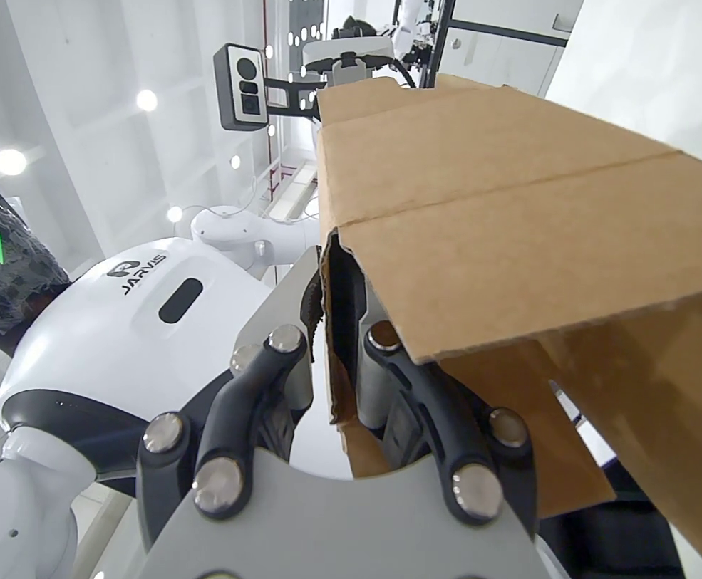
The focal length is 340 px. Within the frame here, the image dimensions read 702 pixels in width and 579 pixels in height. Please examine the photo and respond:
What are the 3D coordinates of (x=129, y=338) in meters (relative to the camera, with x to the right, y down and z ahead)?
(-0.221, 0.049, 0.347)

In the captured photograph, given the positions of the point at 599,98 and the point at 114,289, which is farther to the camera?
the point at 599,98

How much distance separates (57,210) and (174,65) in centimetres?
272.1

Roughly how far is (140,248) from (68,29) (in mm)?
4435

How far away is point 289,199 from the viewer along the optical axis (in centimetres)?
749.8

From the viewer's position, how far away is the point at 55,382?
13.00 inches

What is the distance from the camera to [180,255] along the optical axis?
42.5 centimetres

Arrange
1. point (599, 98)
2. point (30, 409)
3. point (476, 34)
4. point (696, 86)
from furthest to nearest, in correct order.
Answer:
point (476, 34)
point (599, 98)
point (30, 409)
point (696, 86)

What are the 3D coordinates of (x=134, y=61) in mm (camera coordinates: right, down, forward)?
(-2744, -2843, 3942)

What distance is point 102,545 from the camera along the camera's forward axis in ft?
13.221

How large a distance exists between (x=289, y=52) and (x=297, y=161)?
94.65 inches

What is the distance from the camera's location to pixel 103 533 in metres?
4.007

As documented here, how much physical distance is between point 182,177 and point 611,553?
637.0cm

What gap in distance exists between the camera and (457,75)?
2.678ft

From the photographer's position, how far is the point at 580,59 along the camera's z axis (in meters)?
0.468

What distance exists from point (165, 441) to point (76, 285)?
426 mm

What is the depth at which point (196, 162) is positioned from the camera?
18.990 feet

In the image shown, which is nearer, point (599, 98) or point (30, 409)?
point (30, 409)

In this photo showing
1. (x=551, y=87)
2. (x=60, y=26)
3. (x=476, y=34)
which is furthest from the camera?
(x=60, y=26)

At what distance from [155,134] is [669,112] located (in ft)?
18.901

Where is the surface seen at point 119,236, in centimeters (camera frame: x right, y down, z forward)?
(-319.5, -71.8, 464.4)

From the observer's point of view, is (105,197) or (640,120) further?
(105,197)

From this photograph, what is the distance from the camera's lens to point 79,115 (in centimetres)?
345.1
